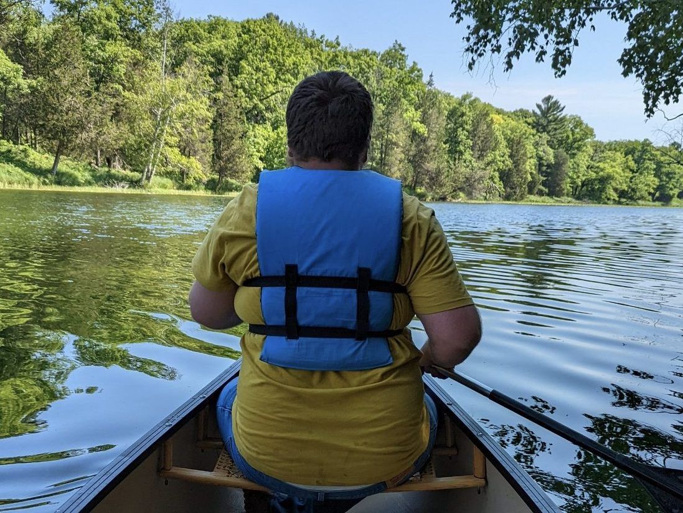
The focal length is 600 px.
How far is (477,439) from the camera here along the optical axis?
7.10 ft

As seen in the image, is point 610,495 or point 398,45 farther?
point 398,45

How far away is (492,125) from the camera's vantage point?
73.5 m

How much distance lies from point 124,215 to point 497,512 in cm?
1825

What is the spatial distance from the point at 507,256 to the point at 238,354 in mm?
8910

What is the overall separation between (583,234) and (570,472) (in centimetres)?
1955

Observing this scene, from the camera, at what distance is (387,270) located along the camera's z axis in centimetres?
151

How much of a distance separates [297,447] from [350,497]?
0.21m

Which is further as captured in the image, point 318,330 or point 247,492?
point 247,492

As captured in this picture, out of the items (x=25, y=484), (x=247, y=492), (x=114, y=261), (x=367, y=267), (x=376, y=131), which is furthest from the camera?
(x=376, y=131)

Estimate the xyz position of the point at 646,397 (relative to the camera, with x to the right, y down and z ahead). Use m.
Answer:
(2.21, 1.02, 4.25)

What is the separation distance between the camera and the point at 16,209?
1754 cm

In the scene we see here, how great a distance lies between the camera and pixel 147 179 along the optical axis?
38.3 metres

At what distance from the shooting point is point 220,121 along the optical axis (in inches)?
1779

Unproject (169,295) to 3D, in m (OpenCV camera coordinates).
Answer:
(-2.10, 0.47, 7.40)

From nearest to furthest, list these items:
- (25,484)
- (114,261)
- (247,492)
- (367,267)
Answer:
1. (367,267)
2. (247,492)
3. (25,484)
4. (114,261)

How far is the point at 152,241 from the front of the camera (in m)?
12.7

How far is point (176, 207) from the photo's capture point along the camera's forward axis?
960 inches

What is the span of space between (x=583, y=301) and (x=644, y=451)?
15.2 ft

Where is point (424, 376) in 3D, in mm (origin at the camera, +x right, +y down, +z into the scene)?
(422, 607, 3024)

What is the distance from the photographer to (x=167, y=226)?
53.0 feet

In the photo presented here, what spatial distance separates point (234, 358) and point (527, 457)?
2.60m

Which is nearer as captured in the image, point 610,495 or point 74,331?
point 610,495
